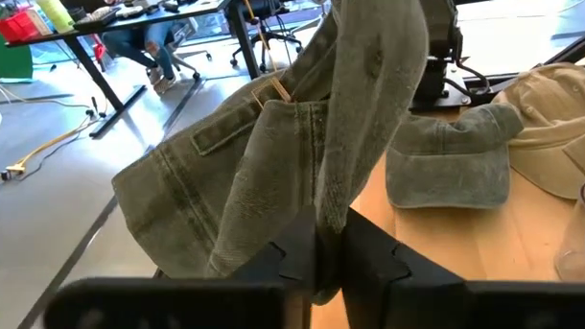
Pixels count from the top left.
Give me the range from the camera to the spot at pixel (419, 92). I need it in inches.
21.5in
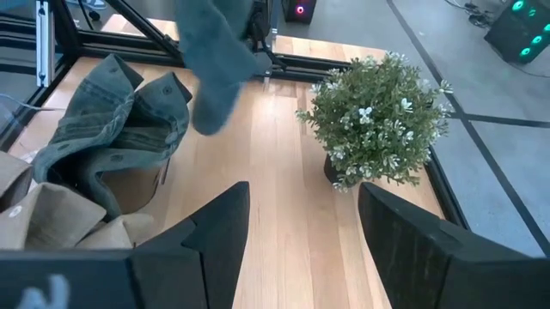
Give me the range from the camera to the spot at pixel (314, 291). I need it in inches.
14.6in
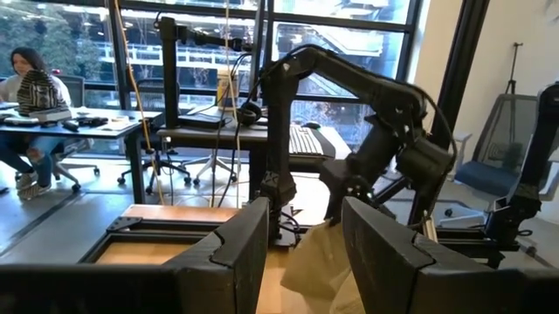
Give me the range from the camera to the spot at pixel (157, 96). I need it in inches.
133.4in
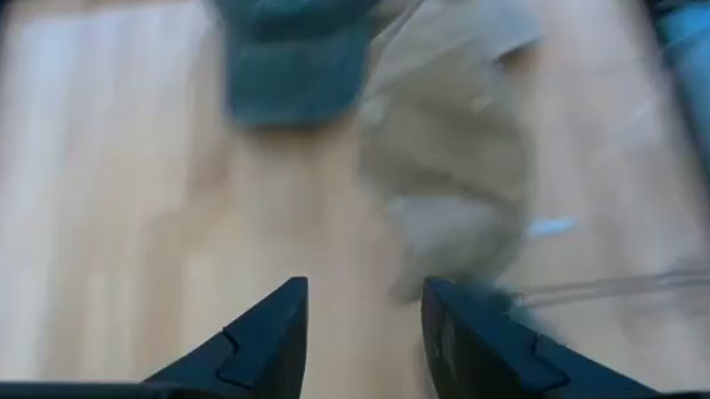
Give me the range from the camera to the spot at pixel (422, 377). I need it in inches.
14.6in
